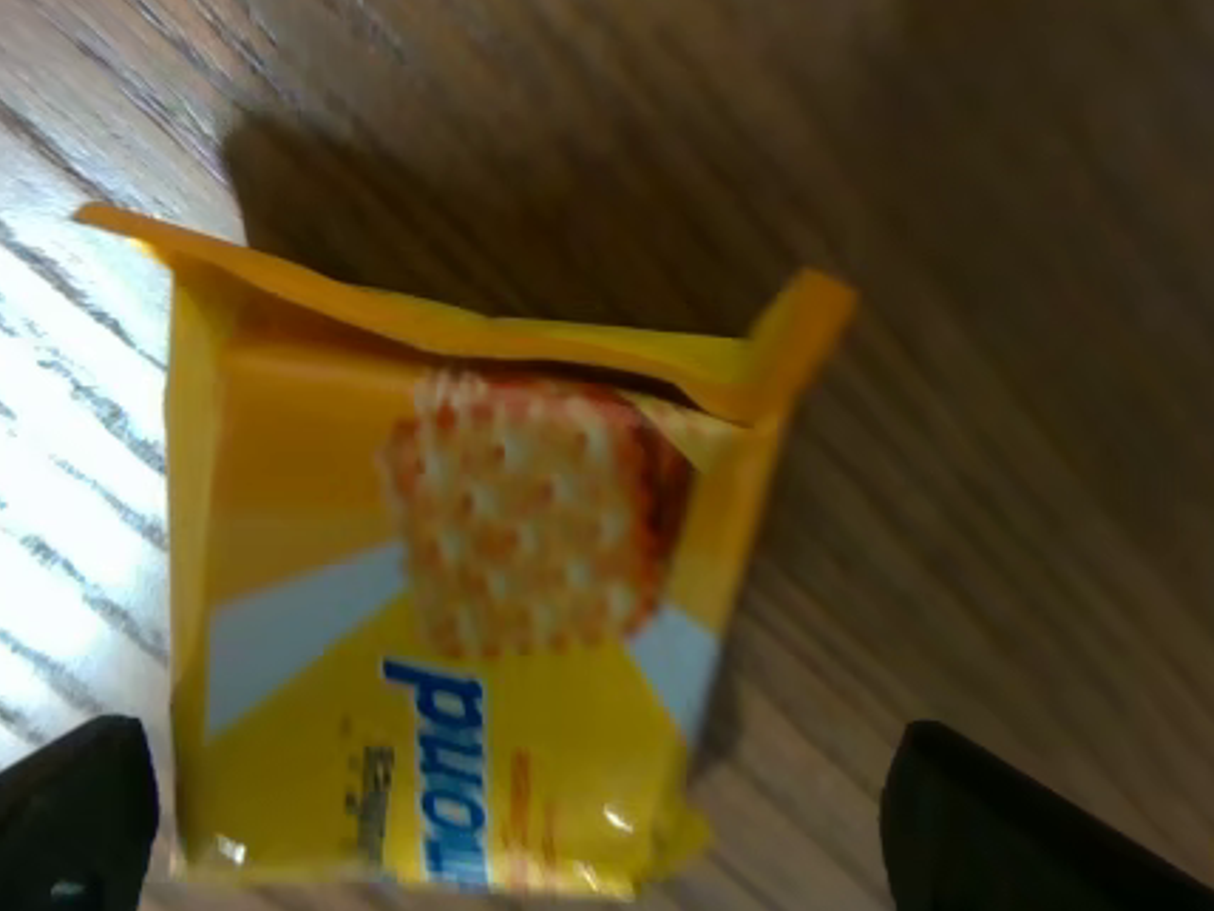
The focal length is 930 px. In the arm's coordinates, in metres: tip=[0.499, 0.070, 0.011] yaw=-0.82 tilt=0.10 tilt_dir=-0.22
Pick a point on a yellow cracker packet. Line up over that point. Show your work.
Yellow cracker packet: pixel (469, 483)
Where the gripper would land: (502, 767)
Offset right in the image ≈ -0.003 m
Offset up in the image ≈ 0.036 m
Image right, in the arm's axes = (cos(yaw), sin(yaw)) = (cos(-0.82), sin(-0.82)) = (0.682, -0.731)
Image up, in the arm's axes = (-sin(yaw), cos(yaw)) = (0.731, 0.682)
Move = offset right × image right + offset up × image up = -0.003 × (0.682, -0.731) + 0.036 × (0.731, 0.682) = (0.024, 0.027) m
Goal = tip + move = (0.499, 0.070) + (0.024, 0.027) = (0.523, 0.097) m
Length of the move = √(0.024² + 0.027²) = 0.036 m
Already lined up (within 0.02 m)? 0.036 ≥ 0.02, so no
